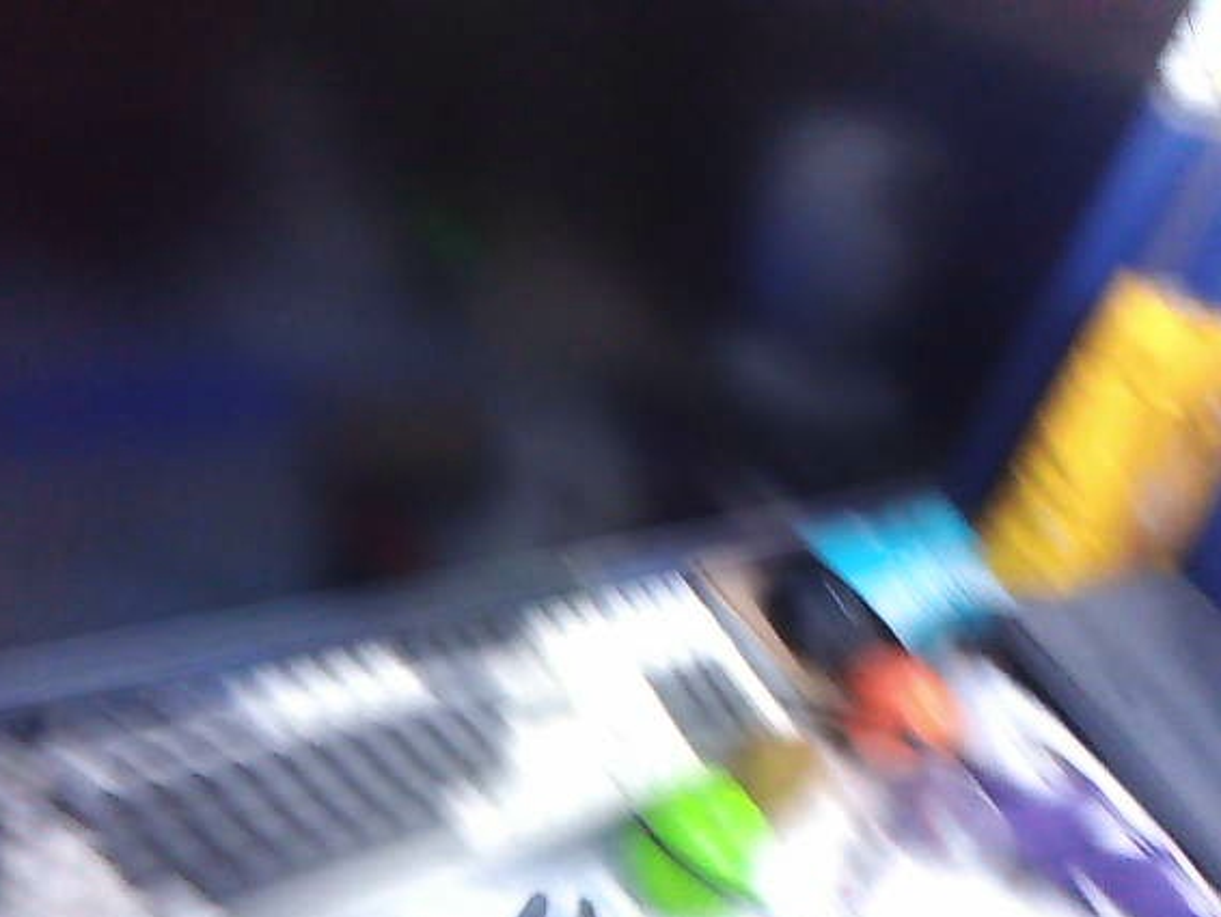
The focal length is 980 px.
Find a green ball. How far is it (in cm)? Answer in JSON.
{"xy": [691, 857], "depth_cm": 51.4}
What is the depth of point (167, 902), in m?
0.45
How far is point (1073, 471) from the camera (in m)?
0.81
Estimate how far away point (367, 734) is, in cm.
54.4
